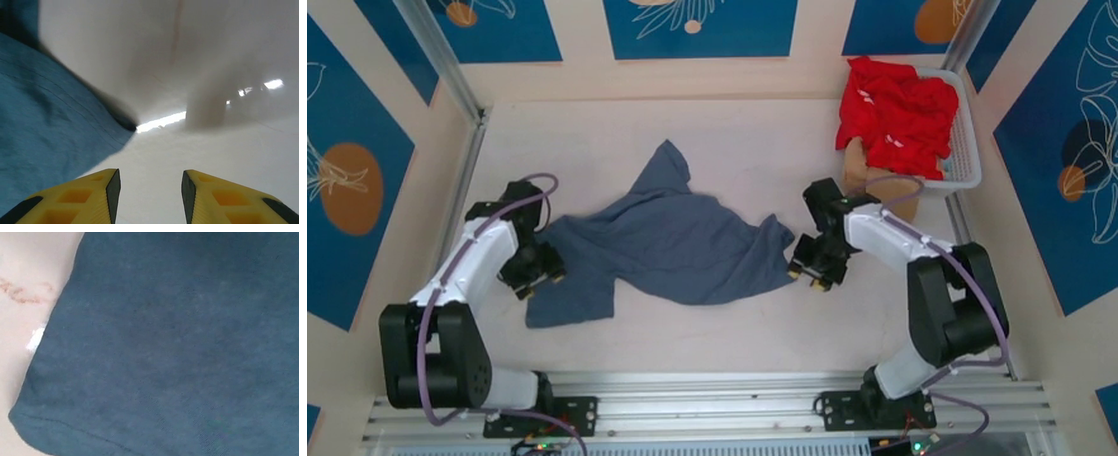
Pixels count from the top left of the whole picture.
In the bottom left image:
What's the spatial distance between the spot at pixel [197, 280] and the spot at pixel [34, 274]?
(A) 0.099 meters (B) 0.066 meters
B

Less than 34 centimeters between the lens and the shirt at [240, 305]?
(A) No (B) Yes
B

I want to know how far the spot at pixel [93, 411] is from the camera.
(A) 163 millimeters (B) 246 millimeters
A

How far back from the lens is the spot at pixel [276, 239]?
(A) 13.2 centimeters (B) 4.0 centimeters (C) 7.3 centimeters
A

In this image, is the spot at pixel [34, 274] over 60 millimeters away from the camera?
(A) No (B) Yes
B

